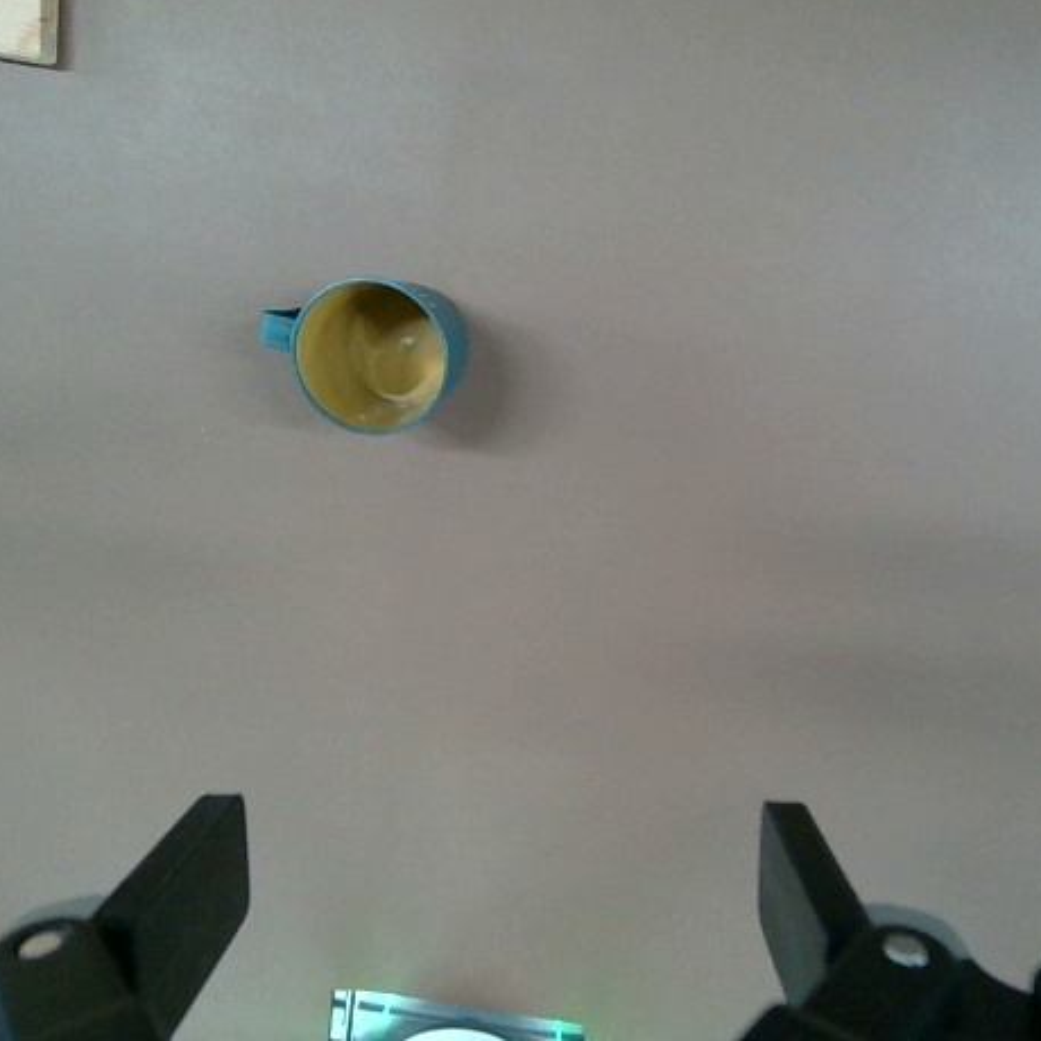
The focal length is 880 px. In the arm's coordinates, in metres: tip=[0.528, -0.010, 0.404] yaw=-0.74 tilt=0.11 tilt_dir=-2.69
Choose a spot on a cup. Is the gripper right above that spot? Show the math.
Cup: pixel (374, 345)
Going straight down, the gripper lands at: (571, 456)
Gap right in the picture ≈ -0.121 m
Gap up in the picture ≈ 0.072 m
Picture right, in the arm's axes = (cos(yaw), sin(yaw)) = (cos(-0.74), sin(-0.74)) = (0.738, -0.674)
Picture up, in the arm's axes = (-sin(yaw), cos(yaw)) = (0.674, 0.738)
Move = gap right · picture right + gap up · picture up = -0.121 · (0.738, -0.674) + 0.072 · (0.674, 0.738) = (-0.041, 0.135) m
New position = tip + move = (0.528, -0.010) + (-0.041, 0.135) = (0.487, 0.125) m
Length of the move = √((-0.041)² + 0.135²) = 0.141 m
Lined up (within 0.02 m)? 0.141 ≥ 0.02, so no
